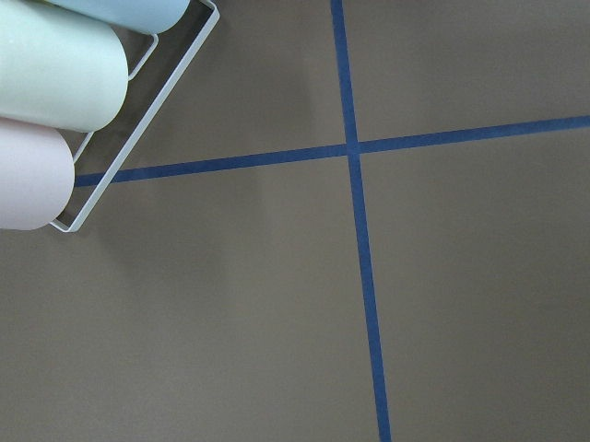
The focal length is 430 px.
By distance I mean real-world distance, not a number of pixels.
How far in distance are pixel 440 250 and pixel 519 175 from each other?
0.091m

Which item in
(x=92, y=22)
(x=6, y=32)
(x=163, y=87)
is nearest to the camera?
(x=6, y=32)

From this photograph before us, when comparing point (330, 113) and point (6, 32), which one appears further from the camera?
point (330, 113)

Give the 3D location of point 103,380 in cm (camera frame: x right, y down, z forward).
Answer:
(-16.6, 13.6, 37.0)

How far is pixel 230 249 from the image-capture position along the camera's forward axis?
14.40 inches

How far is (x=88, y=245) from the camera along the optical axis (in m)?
0.368

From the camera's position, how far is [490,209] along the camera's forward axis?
14.22 inches

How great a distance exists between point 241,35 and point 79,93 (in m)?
0.159

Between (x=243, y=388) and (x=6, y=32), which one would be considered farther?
(x=243, y=388)

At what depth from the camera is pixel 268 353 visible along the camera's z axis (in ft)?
1.205

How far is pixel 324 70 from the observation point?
0.361m

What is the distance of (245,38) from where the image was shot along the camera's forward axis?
0.361 metres

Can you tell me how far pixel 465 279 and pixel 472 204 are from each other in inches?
2.50

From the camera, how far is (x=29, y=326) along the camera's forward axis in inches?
14.58

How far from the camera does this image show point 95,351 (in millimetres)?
370

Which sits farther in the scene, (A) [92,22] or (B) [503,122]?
(B) [503,122]

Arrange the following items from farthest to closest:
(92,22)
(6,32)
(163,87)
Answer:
(163,87), (92,22), (6,32)

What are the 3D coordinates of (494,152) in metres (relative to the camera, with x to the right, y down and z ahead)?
(0.167, -0.060, 0.360)

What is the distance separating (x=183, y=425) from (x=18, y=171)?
0.248m

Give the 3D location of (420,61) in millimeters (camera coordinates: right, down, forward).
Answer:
(105, -136, 359)

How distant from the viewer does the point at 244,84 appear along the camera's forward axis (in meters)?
0.362

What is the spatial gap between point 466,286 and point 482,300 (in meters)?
0.018

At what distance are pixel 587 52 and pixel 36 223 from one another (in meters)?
0.442
